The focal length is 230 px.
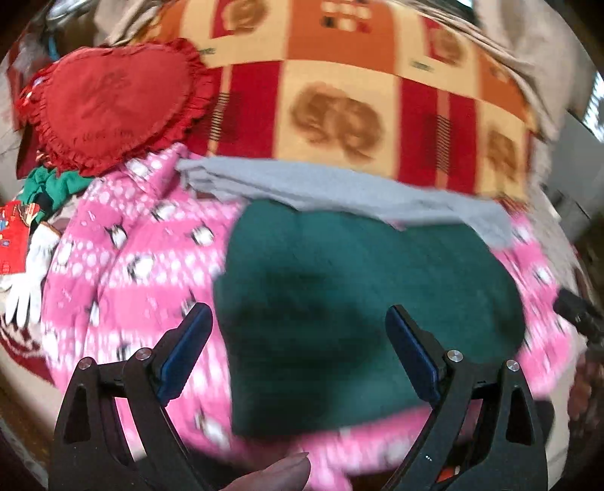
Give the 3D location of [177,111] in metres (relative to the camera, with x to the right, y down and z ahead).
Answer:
(-0.263, -0.294, 0.391)

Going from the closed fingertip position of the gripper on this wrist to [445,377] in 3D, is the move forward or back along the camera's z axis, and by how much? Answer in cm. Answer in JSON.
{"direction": "back", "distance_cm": 6.9}

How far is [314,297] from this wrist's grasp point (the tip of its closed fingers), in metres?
0.089

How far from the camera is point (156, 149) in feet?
1.251

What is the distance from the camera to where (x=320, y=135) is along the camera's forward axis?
0.451m

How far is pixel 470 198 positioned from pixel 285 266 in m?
0.545

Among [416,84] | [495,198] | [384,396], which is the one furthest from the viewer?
[495,198]

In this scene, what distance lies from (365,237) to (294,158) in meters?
0.274

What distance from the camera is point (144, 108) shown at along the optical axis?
0.332 metres

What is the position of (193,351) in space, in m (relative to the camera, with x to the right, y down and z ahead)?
(-0.045, 0.044, 0.085)

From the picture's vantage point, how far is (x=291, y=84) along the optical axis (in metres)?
0.411

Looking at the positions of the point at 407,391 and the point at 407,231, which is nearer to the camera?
the point at 407,391

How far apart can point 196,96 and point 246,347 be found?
1.717 feet

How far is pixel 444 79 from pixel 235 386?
0.726m

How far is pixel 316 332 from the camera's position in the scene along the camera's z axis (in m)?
0.198

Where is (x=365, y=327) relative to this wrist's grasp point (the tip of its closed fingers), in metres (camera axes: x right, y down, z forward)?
(0.062, 0.040, 0.071)

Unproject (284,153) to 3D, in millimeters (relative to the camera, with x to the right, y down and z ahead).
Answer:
(-31, -198, 461)

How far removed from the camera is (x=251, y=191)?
16.08 inches

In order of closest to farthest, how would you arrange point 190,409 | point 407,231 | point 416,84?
point 190,409 < point 407,231 < point 416,84

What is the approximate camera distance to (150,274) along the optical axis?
29.7 cm

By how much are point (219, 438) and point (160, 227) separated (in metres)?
0.347

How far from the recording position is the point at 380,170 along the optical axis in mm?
480

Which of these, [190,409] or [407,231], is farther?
[407,231]

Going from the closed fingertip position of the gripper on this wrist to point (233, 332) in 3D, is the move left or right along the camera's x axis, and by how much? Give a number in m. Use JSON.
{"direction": "left", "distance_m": 0.061}

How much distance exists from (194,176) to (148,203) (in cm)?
10.8

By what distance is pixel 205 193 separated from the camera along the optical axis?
0.406m
